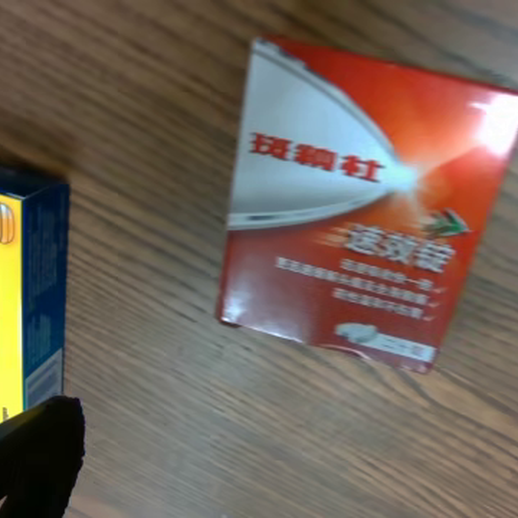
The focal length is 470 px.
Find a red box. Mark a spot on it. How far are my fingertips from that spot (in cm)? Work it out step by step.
Where the fingertips would meet: at (299, 425), depth ≈ 9.5 cm
Red box: at (377, 141), depth ≈ 12.4 cm
Ahead = object depth − fingertip depth = 12.4 − 9.5 = 2.9 cm
Right of the fingertips ≈ 2.1 cm
Down from the fingertips ≈ -6.5 cm
Distance = √(ahead² + right² + down²) = √(2.9² + 2.1² + (-6.5)²) = 7.4 cm
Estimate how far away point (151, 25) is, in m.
0.148
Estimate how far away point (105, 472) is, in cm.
22.9
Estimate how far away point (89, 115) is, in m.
0.162
